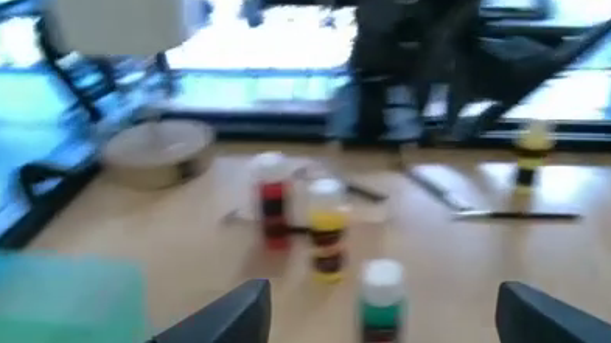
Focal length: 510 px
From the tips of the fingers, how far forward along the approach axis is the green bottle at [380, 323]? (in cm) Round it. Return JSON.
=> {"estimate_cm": 21}
